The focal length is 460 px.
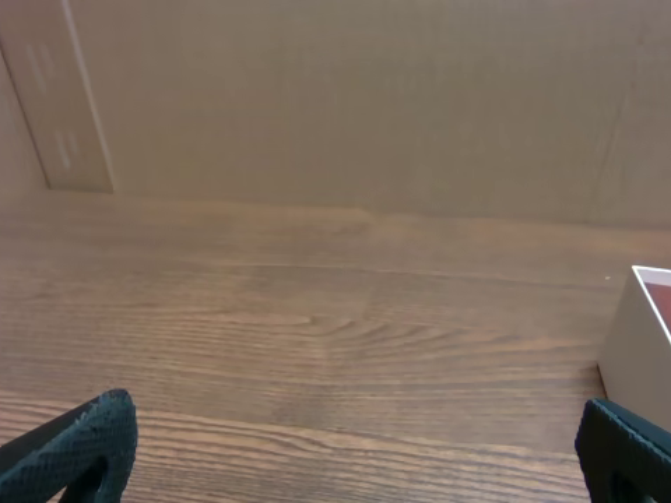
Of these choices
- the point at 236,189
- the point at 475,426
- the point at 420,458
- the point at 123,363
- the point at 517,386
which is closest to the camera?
the point at 420,458

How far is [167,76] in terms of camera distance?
23.12 inches

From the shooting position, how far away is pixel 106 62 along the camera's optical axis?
592 mm

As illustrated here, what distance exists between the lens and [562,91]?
1.684 ft

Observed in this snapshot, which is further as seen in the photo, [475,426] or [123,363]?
[123,363]

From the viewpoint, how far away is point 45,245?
54.3 cm

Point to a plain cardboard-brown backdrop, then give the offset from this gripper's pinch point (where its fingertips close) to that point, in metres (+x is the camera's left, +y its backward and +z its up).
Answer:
[330, 97], offset (0.010, -0.469, 0.225)

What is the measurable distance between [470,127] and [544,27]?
0.434ft

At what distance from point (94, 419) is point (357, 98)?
52.8cm

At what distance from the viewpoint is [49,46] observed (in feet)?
1.955

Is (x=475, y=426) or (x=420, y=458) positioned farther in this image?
(x=475, y=426)

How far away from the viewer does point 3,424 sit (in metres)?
0.316

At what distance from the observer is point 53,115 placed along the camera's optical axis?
25.36 inches

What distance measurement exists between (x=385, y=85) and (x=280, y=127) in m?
0.145

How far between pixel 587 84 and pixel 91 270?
589 millimetres

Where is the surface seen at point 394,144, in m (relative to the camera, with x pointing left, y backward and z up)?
(-0.077, -0.579, 0.137)

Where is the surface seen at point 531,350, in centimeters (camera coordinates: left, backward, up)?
(-16.4, -36.9, -8.2)

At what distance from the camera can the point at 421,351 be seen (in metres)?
0.372
